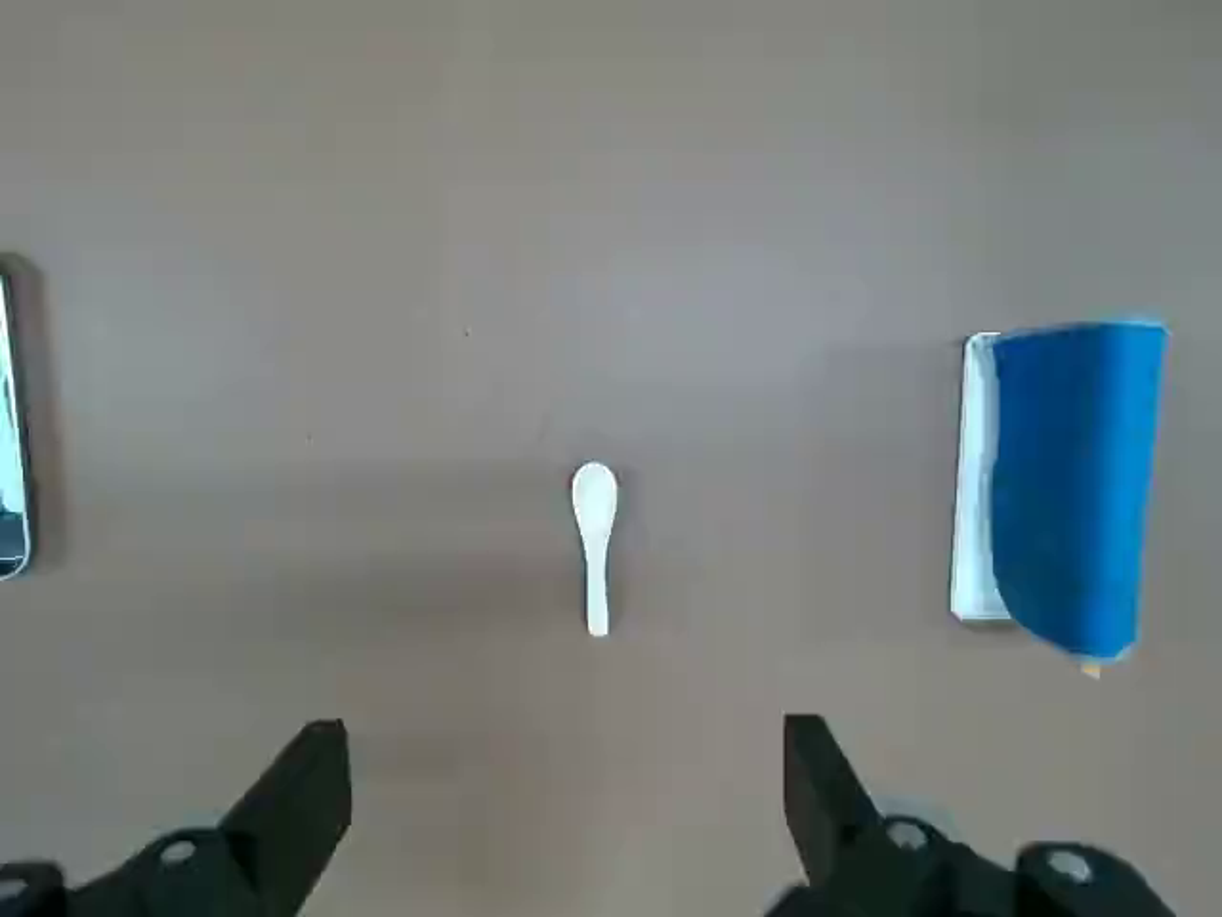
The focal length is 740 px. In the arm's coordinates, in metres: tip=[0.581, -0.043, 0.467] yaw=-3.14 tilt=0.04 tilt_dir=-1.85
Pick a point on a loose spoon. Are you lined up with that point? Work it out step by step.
Loose spoon: at (594, 543)
Going straight down, the gripper lands at: (599, 486)
Gap right in the picture ≈ -0.004 m
Gap up in the picture ≈ -0.048 m
Picture right, in the arm's axes = (cos(yaw), sin(yaw)) = (cos(-3.14), sin(-3.14)) = (-1.000, -0.002)
Picture up, in the arm's axes = (-sin(yaw), cos(yaw)) = (0.002, -1.000)
Move = gap right · picture right + gap up · picture up = -0.004 · (-1.000, -0.002) + (-0.048) · (0.002, -1.000) = (0.004, 0.048) m
Target = tip + move = (0.581, -0.043) + (0.004, 0.048) = (0.585, 0.005) m
Distance to move = √(0.004² + 0.048²) = 0.048 m
Lined up (within 0.02 m)? 0.048 ≥ 0.02, so no
